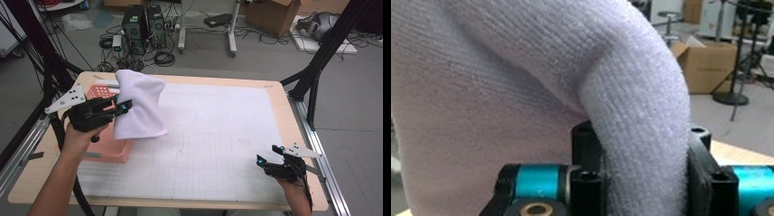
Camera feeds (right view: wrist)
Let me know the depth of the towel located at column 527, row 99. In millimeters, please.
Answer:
98 mm from the camera.
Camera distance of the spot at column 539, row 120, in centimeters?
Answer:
Estimated at 10 cm.
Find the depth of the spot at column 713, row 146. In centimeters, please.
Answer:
That's 71 cm.
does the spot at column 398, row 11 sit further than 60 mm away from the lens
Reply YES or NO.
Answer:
YES
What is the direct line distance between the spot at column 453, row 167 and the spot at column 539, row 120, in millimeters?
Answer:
It comes to 37 mm.
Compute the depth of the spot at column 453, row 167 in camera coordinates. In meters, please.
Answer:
Roughly 0.12 m.
